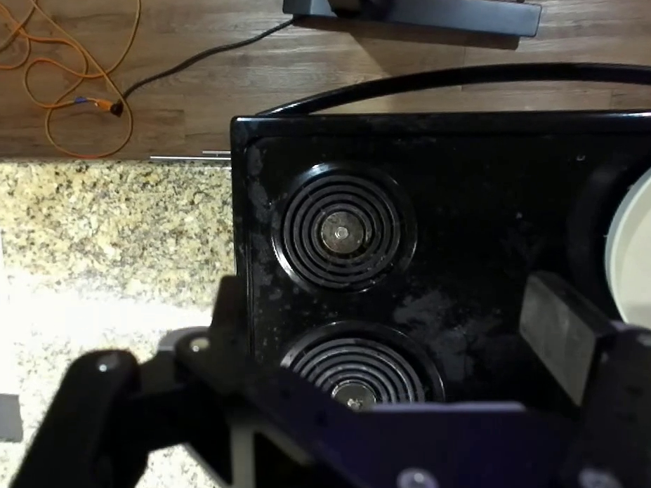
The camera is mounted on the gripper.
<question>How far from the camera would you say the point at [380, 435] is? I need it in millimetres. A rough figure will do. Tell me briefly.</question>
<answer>Somewhere near 84 millimeters.</answer>
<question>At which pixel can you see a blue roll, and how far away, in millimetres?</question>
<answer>I can't tell, because I don't see any blue roll.</answer>
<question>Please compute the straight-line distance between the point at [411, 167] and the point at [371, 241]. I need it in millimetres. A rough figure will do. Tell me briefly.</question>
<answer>About 94 millimeters.</answer>
